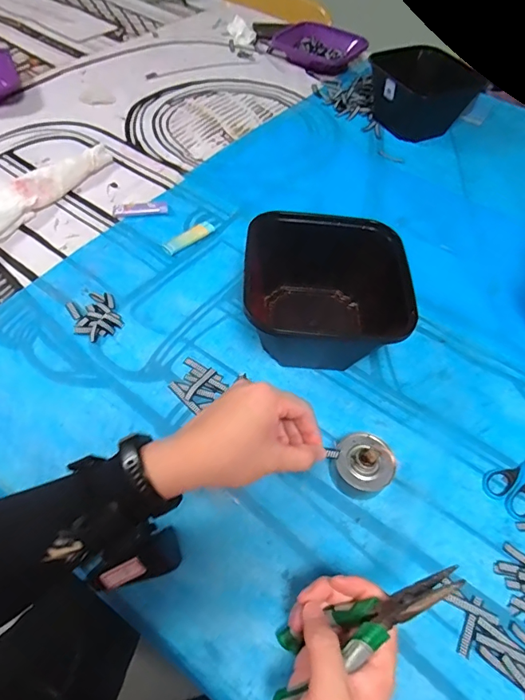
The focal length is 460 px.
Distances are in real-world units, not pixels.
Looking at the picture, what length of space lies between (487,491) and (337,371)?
0.672ft

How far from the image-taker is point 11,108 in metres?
0.869

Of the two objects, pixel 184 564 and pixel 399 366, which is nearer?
pixel 184 564

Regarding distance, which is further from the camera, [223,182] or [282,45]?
[282,45]

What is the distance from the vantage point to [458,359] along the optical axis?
57.8 cm

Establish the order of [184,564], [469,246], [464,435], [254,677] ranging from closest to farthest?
[254,677]
[184,564]
[464,435]
[469,246]

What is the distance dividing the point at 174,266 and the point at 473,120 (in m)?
0.744

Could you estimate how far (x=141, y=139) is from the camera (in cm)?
82.5

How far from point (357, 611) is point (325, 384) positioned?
0.814 ft

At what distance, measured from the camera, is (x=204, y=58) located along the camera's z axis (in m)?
1.037

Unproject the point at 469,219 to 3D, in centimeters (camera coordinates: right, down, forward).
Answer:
(34.1, -21.5, 75.3)

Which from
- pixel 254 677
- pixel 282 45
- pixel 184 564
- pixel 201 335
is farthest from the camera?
pixel 282 45

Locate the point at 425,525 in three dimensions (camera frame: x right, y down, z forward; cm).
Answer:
(16.1, 17.4, 45.2)

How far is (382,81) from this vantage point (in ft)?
2.774

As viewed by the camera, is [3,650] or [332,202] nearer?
[3,650]

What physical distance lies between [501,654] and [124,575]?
327mm

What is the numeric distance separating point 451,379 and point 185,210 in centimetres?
45.1

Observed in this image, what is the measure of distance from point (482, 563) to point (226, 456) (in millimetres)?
285

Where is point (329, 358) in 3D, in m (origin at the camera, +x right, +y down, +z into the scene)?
(0.079, 0.010, 0.545)

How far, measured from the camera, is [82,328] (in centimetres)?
55.0

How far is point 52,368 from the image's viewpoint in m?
0.521

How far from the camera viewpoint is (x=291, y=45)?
1.091m

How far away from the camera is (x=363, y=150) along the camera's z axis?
0.835 m
